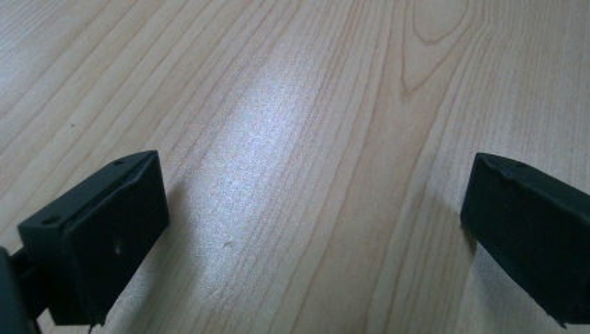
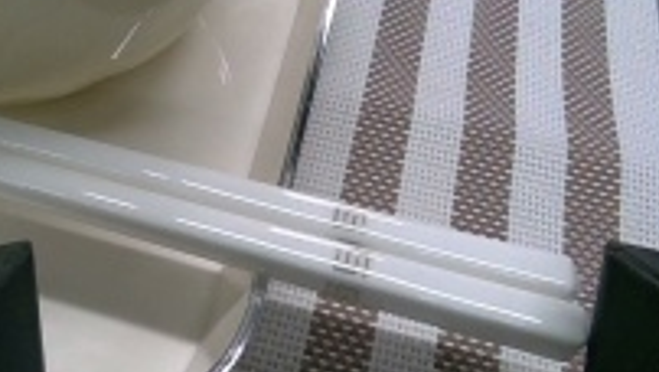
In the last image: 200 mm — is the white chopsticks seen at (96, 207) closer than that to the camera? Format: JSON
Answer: {"estimate": true}
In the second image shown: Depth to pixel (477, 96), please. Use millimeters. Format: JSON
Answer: {"estimate_mm": 167}
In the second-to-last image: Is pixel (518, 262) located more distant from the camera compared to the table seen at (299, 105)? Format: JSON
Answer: {"estimate": false}
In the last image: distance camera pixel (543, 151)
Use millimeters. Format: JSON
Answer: {"estimate_mm": 157}
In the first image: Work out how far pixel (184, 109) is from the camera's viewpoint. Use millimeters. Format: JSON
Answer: {"estimate_mm": 111}
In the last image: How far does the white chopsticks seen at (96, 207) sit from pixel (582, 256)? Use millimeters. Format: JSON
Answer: {"estimate_mm": 93}
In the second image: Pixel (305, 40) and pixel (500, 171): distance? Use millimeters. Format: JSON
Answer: {"estimate_mm": 49}
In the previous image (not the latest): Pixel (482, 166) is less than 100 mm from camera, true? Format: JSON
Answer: {"estimate": true}
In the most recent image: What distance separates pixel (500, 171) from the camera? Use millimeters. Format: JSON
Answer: {"estimate_mm": 153}
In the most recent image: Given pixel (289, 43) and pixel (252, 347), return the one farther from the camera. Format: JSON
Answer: {"estimate": "pixel (289, 43)"}
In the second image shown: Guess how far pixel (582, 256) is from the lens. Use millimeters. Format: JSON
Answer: {"estimate_mm": 143}
